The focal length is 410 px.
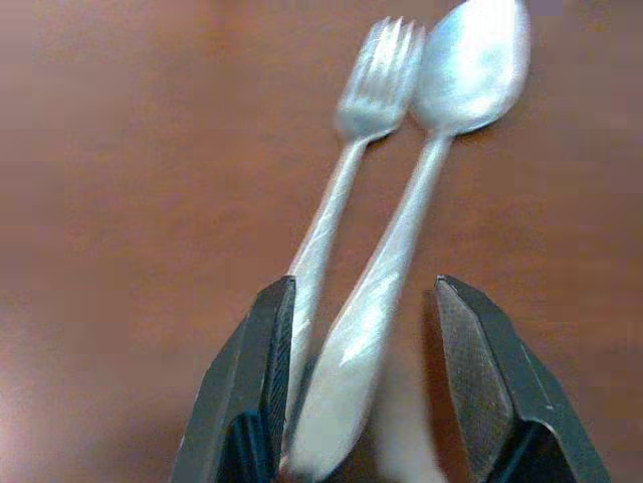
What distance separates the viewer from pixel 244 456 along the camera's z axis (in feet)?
0.21

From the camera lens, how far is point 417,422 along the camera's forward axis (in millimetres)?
99

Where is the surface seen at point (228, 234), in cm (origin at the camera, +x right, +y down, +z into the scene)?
(-2.8, 0.0, 12.1)

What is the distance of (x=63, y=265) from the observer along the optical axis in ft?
0.37

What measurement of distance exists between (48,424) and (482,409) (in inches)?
3.78

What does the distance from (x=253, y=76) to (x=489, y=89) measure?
86 mm

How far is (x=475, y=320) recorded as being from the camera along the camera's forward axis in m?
0.08

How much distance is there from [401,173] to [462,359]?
0.223 feet

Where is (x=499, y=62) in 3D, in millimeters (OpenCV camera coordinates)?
(63, -61, 144)

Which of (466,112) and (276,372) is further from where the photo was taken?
(466,112)

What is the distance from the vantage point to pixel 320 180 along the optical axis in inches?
5.19

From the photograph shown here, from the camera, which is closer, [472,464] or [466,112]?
[472,464]

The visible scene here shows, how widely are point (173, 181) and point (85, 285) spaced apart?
0.04 metres

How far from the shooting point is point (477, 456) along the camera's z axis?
76mm

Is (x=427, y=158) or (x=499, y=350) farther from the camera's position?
(x=427, y=158)

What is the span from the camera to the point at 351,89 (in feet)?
0.49

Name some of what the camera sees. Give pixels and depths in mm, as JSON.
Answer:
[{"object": "fork", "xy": [347, 191], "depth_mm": 131}]

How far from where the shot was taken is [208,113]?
5.72 inches
